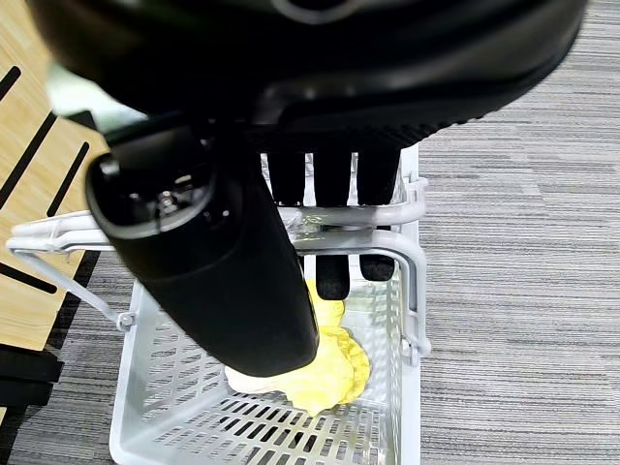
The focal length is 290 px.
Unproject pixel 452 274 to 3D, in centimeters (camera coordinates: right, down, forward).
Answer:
(31.3, 7.2, 64.1)

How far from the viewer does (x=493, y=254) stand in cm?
65.8

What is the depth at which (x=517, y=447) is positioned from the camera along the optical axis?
1.624 feet

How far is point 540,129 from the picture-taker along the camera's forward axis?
823 millimetres

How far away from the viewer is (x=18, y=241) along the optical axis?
0.19 meters

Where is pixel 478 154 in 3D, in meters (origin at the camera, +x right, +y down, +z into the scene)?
(0.456, -0.235, 0.795)

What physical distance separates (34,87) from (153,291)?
2.409 feet

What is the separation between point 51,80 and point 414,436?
0.939 ft

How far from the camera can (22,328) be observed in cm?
51.8

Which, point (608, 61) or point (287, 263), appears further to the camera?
point (608, 61)

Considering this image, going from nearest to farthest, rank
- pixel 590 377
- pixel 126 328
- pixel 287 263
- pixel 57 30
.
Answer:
pixel 57 30, pixel 287 263, pixel 126 328, pixel 590 377

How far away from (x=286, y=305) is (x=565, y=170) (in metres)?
0.97

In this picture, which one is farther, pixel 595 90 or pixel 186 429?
pixel 595 90

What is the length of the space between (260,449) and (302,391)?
7.0 centimetres

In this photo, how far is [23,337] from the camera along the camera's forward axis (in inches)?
20.46

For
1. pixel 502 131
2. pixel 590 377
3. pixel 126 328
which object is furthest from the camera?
pixel 502 131

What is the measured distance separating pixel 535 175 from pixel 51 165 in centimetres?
109.7

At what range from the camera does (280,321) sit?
0.256ft

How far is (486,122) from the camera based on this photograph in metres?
0.85

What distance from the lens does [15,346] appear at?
0.50m

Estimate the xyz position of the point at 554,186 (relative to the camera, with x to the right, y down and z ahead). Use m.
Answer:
(0.612, -0.137, 0.733)

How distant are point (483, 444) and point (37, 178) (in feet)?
3.06
